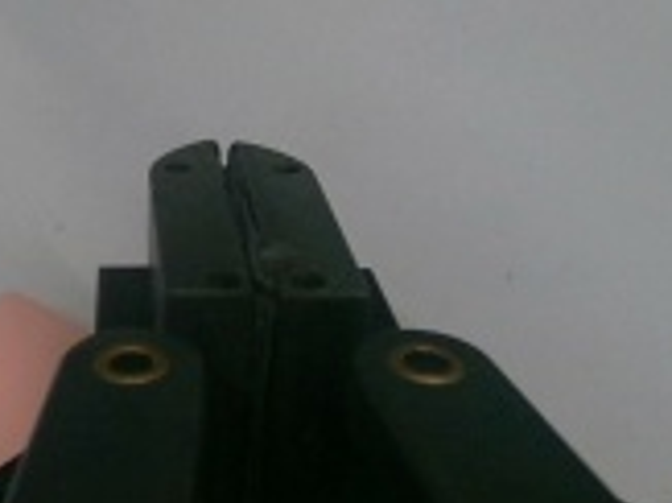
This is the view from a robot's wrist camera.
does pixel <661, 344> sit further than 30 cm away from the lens No.
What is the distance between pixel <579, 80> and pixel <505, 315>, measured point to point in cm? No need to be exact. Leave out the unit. 5
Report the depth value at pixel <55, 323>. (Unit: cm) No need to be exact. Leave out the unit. 12
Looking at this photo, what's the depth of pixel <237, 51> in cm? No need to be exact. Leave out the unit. 15
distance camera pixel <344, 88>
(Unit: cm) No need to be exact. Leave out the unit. 15
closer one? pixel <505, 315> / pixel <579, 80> pixel <505, 315>
